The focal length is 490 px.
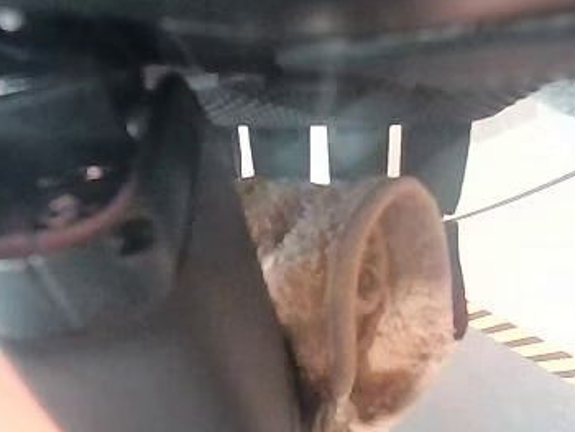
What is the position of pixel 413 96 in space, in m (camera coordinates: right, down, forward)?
(0.017, -0.016, 0.068)

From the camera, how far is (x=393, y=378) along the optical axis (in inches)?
3.91

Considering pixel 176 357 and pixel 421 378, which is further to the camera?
pixel 421 378

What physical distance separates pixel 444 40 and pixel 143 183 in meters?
0.036

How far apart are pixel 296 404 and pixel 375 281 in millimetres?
28

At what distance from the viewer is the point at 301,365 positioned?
0.295ft

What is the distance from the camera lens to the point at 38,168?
0.191 feet

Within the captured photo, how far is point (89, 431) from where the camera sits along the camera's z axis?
0.222 feet

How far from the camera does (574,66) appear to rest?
0.210ft

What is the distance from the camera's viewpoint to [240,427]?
0.074 metres

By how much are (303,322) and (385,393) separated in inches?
1.05

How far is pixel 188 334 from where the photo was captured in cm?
6.2

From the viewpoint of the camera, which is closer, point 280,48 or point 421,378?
point 280,48

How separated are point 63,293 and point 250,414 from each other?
0.036m

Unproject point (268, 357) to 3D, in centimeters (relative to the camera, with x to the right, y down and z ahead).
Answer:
(-0.3, 2.2, 7.7)

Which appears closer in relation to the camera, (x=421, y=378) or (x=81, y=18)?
(x=81, y=18)

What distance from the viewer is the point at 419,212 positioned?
0.096 meters

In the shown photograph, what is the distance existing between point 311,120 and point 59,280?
0.142 feet

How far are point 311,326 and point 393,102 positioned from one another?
0.041 m

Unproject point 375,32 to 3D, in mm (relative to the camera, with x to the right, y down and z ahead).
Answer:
(9, -19, 54)

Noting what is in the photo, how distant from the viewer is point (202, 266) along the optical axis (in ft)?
0.201
